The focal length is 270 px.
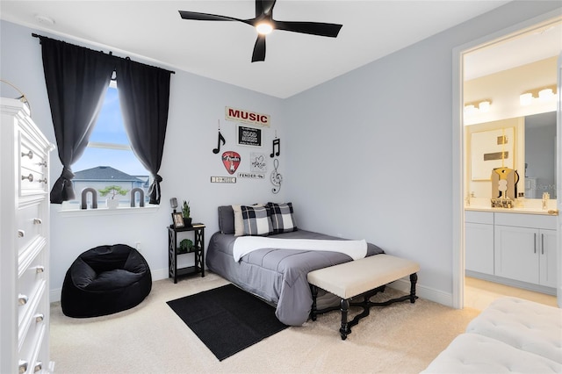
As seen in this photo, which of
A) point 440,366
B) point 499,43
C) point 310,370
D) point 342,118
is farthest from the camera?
point 342,118

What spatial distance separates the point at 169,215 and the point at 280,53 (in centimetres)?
249

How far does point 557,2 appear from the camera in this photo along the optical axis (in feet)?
6.88

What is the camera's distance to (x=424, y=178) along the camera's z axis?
2.91 m

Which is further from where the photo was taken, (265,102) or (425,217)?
(265,102)

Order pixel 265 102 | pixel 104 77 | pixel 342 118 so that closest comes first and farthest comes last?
1. pixel 104 77
2. pixel 342 118
3. pixel 265 102

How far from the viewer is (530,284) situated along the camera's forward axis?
302 cm

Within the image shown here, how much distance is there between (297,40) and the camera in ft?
9.60

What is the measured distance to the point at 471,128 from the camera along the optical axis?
389cm

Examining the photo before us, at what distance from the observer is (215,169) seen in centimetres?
396

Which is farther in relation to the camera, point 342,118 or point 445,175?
point 342,118

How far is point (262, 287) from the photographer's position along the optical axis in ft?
8.83

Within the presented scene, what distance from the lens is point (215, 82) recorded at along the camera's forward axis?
3955mm

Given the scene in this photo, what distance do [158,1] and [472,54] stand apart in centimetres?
342

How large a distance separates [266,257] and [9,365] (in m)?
2.09

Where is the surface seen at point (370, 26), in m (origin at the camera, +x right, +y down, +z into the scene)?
(0.88, -1.59, 2.66)

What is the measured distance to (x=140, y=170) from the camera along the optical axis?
3.43 m

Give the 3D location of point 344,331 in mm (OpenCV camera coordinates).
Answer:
(501, 1137, 2107)

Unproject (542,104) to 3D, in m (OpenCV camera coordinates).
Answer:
(3.18, -1.00, 3.26)

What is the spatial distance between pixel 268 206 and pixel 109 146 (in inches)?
86.8

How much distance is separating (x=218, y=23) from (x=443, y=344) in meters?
3.39

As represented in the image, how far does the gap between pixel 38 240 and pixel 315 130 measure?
141 inches

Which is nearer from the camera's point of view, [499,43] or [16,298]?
[16,298]
